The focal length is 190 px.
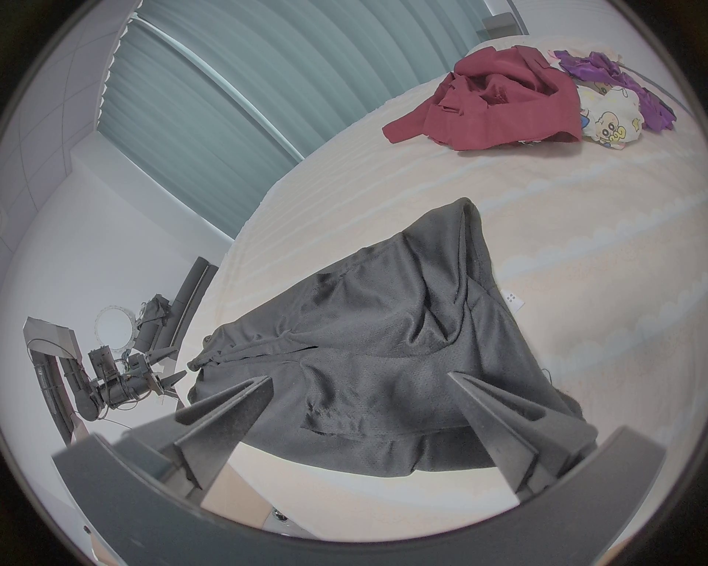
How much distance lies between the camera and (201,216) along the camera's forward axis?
6.406ft

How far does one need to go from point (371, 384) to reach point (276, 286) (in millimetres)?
266

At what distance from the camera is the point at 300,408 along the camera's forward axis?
0.528 feet

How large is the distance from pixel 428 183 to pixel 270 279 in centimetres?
32.9

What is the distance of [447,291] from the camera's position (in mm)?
133

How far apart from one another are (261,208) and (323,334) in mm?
1137

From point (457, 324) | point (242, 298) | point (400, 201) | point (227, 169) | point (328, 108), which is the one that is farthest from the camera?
point (227, 169)

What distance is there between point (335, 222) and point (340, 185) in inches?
5.80

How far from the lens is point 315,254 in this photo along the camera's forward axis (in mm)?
307

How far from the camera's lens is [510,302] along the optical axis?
11.2 cm

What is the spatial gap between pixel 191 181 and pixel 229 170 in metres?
0.53

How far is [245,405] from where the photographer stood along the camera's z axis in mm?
65

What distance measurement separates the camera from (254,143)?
129.9cm

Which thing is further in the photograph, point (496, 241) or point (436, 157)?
point (436, 157)

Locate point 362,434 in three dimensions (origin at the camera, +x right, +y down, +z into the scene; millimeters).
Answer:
(7, 108, 114)

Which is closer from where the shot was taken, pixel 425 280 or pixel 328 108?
pixel 425 280

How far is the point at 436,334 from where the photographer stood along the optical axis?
11.7cm

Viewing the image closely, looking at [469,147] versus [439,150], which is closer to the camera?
[469,147]

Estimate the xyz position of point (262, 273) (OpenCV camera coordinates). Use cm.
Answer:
(-21.1, -2.3, 41.9)

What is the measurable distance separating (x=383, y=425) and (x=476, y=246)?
15.5 cm

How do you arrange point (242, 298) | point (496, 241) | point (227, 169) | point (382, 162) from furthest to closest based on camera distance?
point (227, 169)
point (242, 298)
point (382, 162)
point (496, 241)

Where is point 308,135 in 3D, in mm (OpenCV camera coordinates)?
(-356, -1169, 1258)

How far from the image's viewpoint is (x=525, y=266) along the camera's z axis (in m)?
0.12
